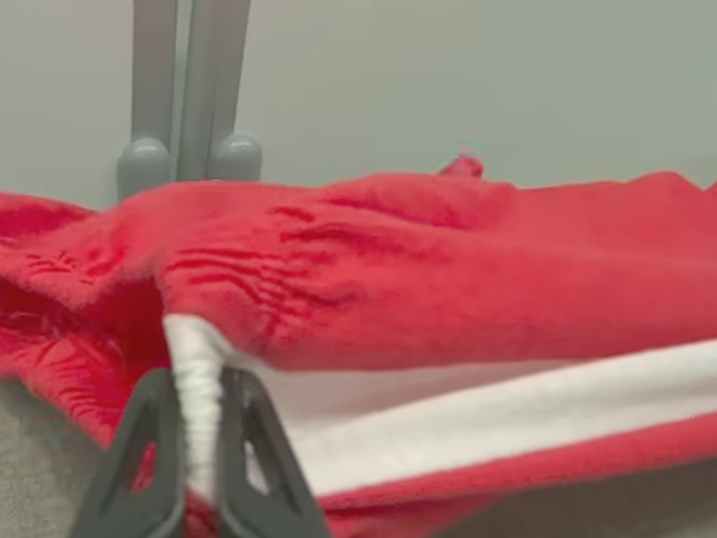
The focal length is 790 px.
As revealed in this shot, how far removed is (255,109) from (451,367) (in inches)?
18.08

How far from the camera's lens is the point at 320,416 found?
0.13 m

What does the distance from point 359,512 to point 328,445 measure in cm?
1.4

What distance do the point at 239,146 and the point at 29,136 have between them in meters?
0.15

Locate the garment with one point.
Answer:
(596, 265)

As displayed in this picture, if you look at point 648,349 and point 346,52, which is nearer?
point 648,349

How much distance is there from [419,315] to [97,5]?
417 millimetres

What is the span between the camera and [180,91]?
537 millimetres

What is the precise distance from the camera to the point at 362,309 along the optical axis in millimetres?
129

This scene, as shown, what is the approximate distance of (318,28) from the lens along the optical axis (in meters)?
0.56

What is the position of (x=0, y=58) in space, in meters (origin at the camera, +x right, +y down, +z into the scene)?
(-0.217, -0.132, 0.463)

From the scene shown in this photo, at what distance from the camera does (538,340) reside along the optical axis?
149 millimetres

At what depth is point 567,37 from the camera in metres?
0.67

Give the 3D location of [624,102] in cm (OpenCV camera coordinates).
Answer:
(21.4, -13.6, 73.6)

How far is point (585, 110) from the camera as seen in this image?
28.34 inches

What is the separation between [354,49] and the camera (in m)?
0.58
